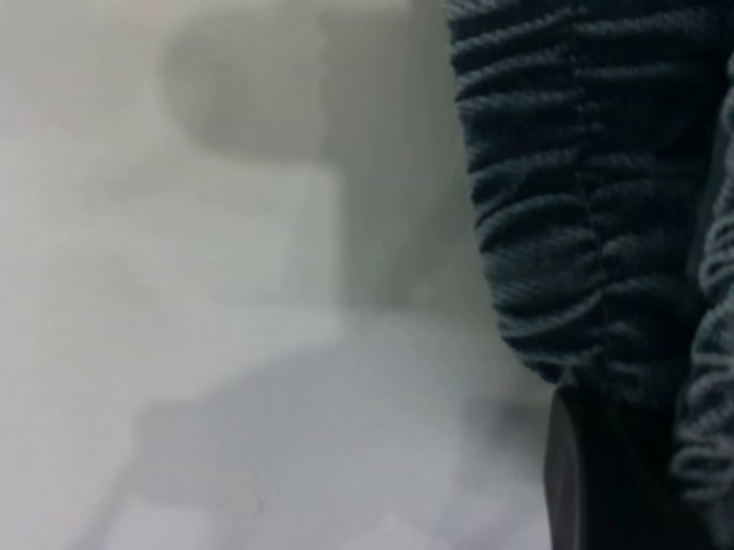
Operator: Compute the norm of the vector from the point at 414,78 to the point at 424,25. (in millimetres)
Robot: My estimate is 10 millimetres.
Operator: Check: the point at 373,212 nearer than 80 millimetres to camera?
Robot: no
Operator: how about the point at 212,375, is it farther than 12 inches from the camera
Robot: no
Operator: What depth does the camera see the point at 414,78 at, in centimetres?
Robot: Looks like 14.5 centimetres.
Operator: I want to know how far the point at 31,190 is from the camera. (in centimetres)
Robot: 14.2 centimetres from the camera.
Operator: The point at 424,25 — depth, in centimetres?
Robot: 14.3 centimetres, roughly.
